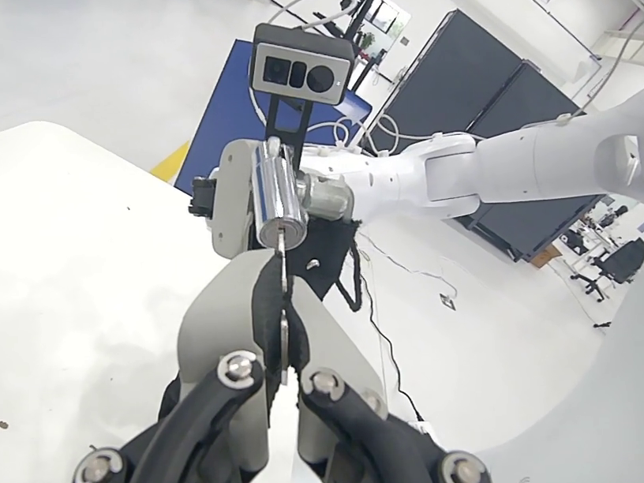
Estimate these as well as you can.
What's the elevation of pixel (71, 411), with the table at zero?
About 0.0 cm.

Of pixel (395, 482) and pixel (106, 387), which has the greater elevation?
Pixel (395, 482).

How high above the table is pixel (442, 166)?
About 32.0 cm.

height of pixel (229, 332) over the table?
About 31.1 cm.

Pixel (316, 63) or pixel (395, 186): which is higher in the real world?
Pixel (316, 63).

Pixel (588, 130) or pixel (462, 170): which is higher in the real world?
Pixel (588, 130).

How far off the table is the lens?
About 38.3 cm.

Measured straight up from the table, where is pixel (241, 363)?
About 31.6 cm.

